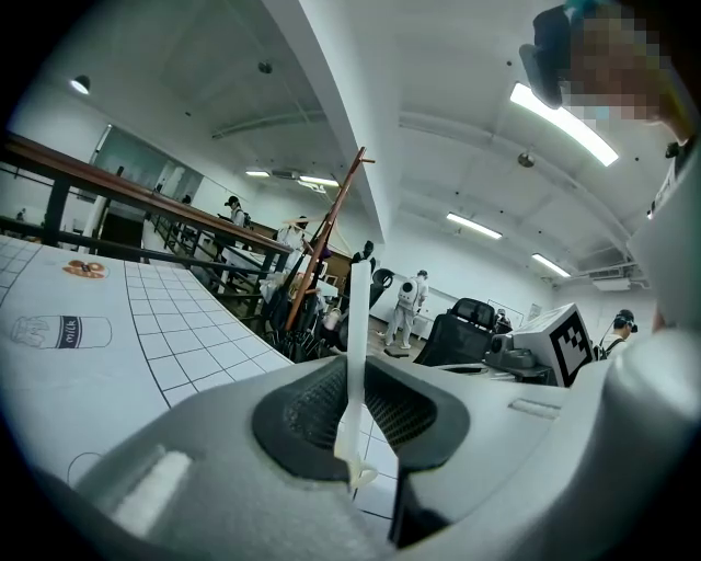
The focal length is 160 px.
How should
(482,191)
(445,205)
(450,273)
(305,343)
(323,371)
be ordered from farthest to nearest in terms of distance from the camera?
(450,273) → (445,205) → (482,191) → (305,343) → (323,371)

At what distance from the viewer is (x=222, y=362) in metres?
0.243

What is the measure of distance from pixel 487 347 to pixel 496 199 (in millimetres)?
3189

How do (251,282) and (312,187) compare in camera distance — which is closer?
(251,282)

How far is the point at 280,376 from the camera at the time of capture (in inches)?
2.89

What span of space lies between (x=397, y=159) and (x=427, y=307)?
11.448 feet

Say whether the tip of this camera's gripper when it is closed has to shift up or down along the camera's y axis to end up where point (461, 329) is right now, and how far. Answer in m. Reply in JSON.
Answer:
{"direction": "down", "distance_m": 0.350}

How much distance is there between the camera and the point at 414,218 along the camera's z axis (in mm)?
4336

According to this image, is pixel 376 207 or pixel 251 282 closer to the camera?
pixel 251 282

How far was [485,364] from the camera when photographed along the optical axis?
150 millimetres

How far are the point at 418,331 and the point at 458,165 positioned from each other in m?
3.874

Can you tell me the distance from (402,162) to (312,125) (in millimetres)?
1952

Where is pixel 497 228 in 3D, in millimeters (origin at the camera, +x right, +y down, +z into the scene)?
(3531, -1181, 3199)

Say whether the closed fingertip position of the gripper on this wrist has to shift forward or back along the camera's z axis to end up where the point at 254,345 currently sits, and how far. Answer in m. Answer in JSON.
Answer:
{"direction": "forward", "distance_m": 0.231}

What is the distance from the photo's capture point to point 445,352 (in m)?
1.081

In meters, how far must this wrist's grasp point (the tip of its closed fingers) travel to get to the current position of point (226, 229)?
0.900

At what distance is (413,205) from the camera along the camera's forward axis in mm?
4020

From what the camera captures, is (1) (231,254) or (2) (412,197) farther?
(2) (412,197)

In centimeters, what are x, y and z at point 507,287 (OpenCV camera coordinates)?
(413.0, 28.7, 347.6)

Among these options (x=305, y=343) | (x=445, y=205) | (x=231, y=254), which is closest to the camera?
(x=305, y=343)

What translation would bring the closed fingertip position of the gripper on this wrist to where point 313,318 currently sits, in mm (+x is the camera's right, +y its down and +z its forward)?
(-251, 206, 895)

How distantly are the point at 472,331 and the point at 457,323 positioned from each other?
0.132m

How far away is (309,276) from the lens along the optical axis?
0.822 m

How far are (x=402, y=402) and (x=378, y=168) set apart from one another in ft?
8.178

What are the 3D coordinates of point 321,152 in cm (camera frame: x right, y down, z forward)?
(-74.4, -296.3, 338.8)

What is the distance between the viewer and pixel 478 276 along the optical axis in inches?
148.73

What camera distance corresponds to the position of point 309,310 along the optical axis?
855mm
